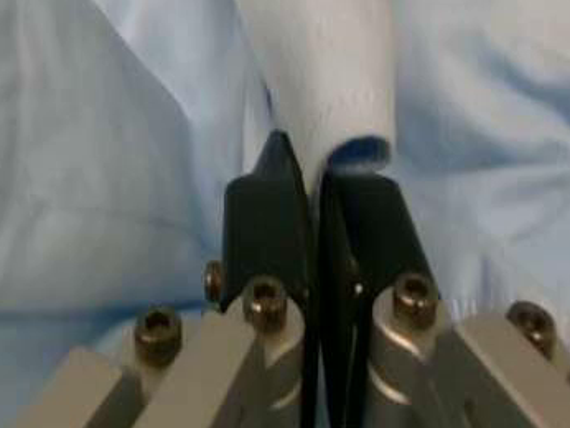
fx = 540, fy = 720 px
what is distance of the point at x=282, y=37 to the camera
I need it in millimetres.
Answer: That's 132 mm.
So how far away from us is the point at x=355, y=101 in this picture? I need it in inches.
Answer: Around 4.6 in.
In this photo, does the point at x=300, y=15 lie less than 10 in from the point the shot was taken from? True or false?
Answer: true
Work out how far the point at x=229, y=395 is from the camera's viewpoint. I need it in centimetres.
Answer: Roughly 7.2 cm from the viewpoint.
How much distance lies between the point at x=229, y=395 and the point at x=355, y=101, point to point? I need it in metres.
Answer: Roughly 0.063 m.
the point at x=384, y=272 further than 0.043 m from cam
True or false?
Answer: true
